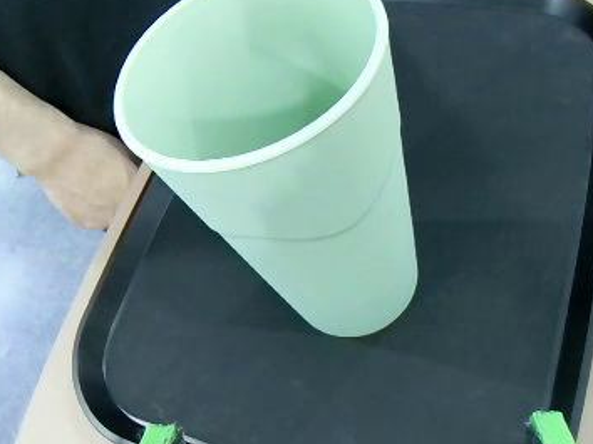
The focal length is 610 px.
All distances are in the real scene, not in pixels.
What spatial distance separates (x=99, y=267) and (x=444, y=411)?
220 millimetres

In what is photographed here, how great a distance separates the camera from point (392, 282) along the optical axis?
0.847 feet

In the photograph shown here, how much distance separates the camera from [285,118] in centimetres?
23.9

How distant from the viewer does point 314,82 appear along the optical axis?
0.226 meters

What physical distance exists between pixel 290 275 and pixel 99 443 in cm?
16.8

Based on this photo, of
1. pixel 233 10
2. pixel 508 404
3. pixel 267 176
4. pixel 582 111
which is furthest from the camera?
pixel 582 111

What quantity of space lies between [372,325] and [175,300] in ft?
0.378

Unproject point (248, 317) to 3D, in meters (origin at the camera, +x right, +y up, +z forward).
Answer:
(-0.025, -0.049, 0.314)

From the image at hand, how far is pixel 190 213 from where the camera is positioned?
0.361m

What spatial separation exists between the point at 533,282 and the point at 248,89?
0.532 feet

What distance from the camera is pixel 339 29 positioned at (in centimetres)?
19.8

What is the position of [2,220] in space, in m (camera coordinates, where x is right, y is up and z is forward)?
(-0.928, 0.018, 1.766)

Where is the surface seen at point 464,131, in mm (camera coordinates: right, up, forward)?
(94, 52, 333)

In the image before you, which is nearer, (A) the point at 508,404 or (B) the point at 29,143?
(A) the point at 508,404

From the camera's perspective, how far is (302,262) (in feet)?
0.696

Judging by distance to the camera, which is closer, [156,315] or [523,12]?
[156,315]

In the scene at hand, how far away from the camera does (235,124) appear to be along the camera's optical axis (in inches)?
9.06

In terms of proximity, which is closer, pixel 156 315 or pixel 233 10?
pixel 233 10

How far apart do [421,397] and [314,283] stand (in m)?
0.084

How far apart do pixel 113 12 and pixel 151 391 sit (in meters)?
0.287

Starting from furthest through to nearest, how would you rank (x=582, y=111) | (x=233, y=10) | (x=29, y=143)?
1. (x=29, y=143)
2. (x=582, y=111)
3. (x=233, y=10)

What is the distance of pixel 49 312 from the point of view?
1515mm

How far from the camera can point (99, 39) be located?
17.34 inches
